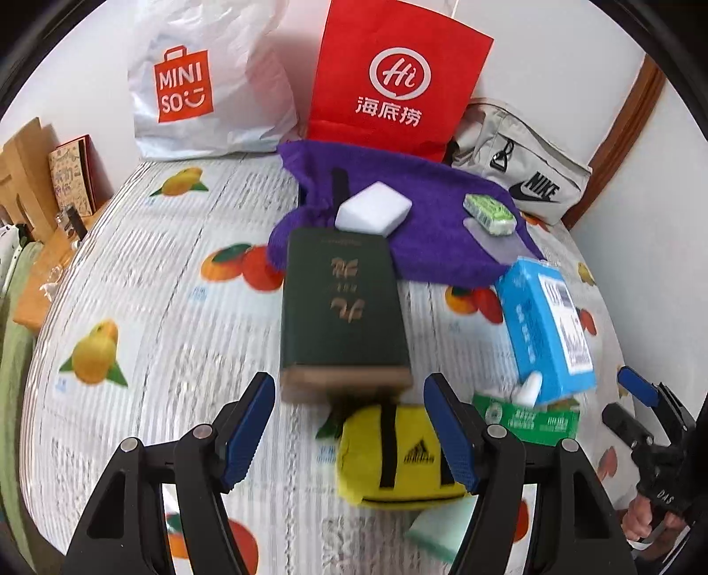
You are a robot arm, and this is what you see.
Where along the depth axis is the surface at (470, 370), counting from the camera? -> 9in
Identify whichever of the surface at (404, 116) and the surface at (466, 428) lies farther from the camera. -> the surface at (404, 116)
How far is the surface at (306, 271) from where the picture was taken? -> 7in
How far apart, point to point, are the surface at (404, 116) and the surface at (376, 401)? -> 15in
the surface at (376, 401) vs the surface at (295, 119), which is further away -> the surface at (295, 119)
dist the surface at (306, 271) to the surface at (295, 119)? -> 12in
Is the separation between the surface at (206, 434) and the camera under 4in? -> yes
